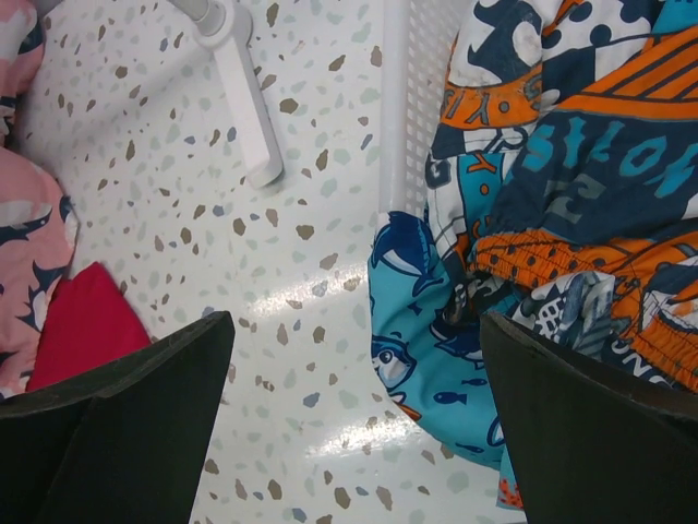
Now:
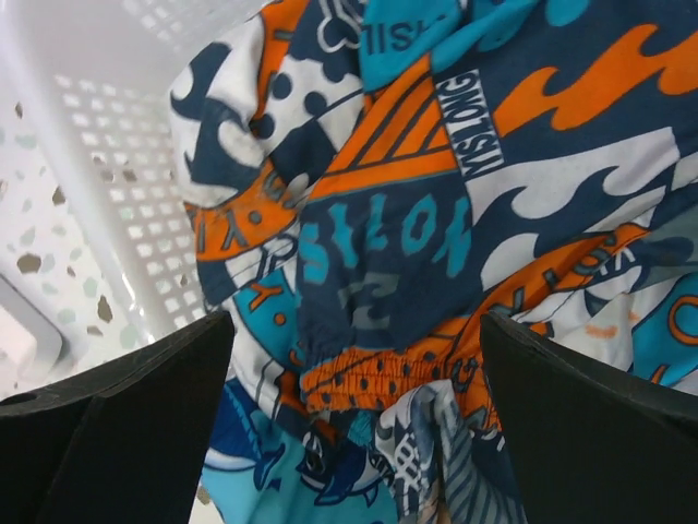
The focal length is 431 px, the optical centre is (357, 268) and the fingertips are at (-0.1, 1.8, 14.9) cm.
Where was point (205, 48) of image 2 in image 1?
out of view
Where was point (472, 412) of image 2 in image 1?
[618, 317]
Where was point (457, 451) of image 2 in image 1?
[596, 330]
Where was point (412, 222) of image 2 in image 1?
[638, 152]
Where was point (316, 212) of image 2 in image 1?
[557, 119]
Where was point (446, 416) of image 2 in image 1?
[599, 300]
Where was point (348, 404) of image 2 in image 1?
[509, 272]
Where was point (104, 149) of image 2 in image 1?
[415, 31]
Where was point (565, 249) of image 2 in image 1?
out of view
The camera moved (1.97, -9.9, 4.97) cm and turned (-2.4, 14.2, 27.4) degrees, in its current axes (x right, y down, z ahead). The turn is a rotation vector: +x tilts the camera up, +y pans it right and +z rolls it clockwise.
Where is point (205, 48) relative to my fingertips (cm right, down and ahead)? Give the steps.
In image 1: out of view, so can't triangulate
Estimated depth ≈ 22.2 cm
Right of the camera ≈ -7.9 cm
Down from the camera ≈ -11.5 cm
From the fingertips = (right, down, depth) - fingertips = (-7.9, -11.5, 22.2) - (-0.1, 1.8, 14.9) = (-7.8, -13.3, 7.3) cm
Between the fingers? no
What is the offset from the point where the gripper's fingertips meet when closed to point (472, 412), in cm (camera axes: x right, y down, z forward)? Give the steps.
In image 1: (618, 317)
Lens distortion: small
Without the rotation = (618, 317) rotated by (2.4, -14.2, -27.4) degrees = (482, 206)
Shift in y = 206 - 412 = -206 px
Pixels from centre = 206 - 268 = -62 px
Depth = (focal length * move down - pixels from centre * move ahead) / shift = (431 * (-9.9) - (-62) * 4.97) / (-206) = (-4266.9 - (-308.14)) / (-206) = -3958.76 / (-206) = 19.2 cm
Right of the camera = (x - centre x) * depth / focal length = (472 - 357) * 19.2 / 431 = 5.1 cm
Down from the camera = (y - centre y) * depth / focal length = (412 - 268) * 19.2 / 431 = 6.4 cm
From the fingertips = (right, down, depth) - fingertips = (5.1, 6.4, 19.2) - (-0.1, 1.8, 14.9) = (5.2, 4.6, 4.3) cm
Between the fingers? no
